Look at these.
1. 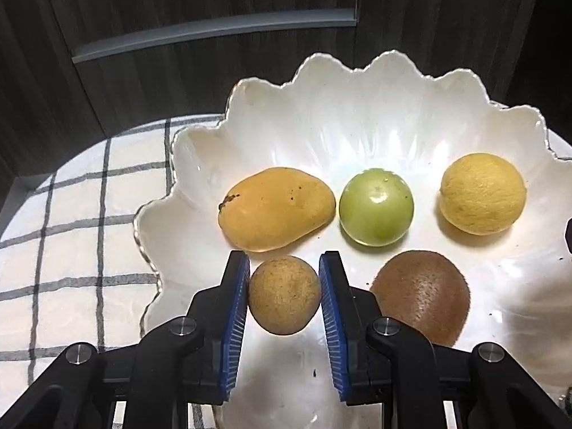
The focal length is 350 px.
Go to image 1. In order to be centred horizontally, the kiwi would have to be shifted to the left.
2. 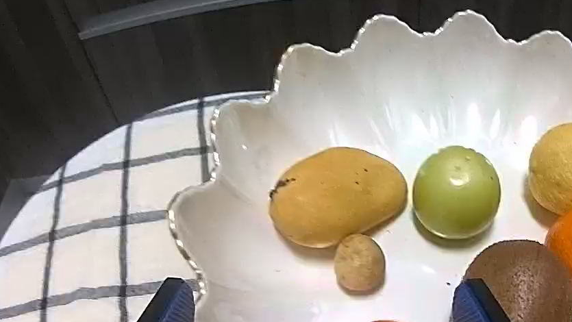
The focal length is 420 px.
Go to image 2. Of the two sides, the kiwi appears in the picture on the right.
